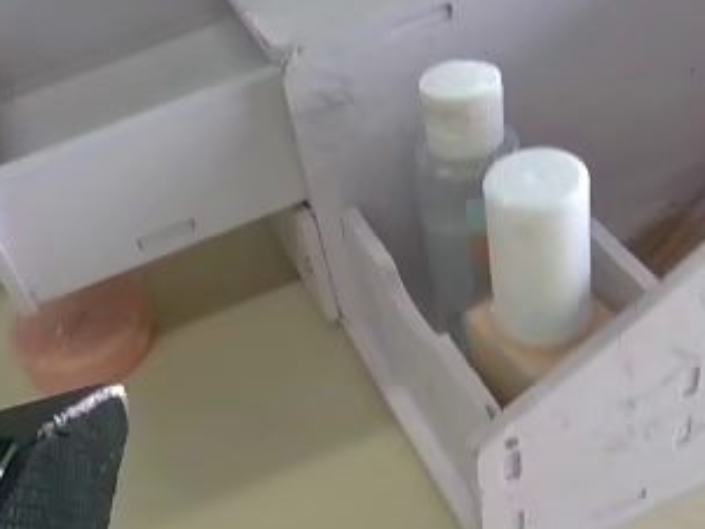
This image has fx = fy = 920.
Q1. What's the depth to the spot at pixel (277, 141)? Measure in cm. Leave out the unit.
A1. 27.8

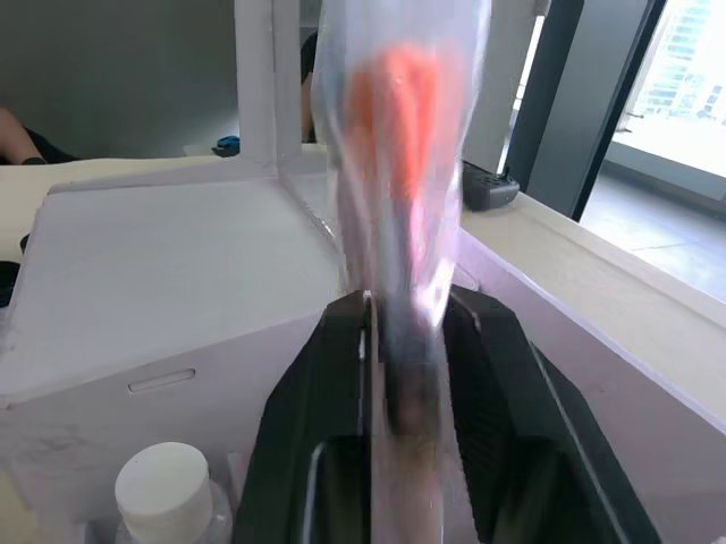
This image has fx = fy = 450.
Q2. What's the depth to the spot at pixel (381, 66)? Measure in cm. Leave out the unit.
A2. 8.4

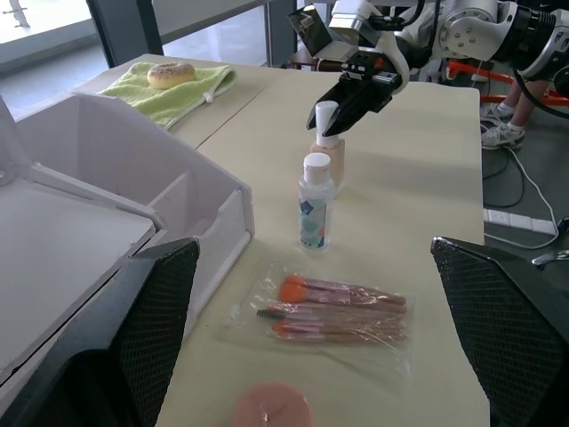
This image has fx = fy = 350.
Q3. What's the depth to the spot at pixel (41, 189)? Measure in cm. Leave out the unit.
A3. 24.1

